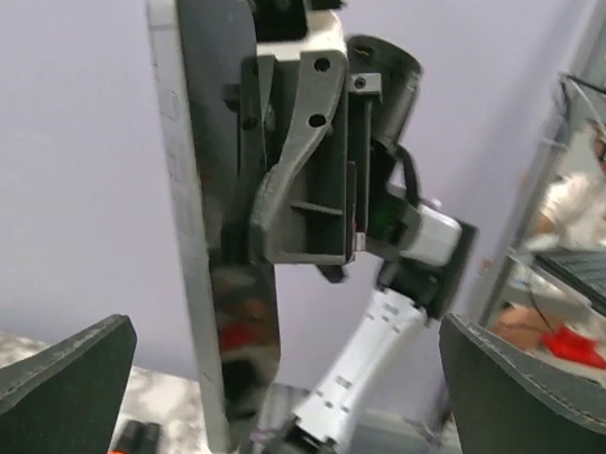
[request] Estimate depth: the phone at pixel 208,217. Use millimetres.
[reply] 146 millimeters
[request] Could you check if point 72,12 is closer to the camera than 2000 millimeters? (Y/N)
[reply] Y
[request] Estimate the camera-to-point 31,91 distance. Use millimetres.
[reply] 745 millimeters
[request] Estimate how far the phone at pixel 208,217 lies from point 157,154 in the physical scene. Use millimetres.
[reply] 656 millimeters
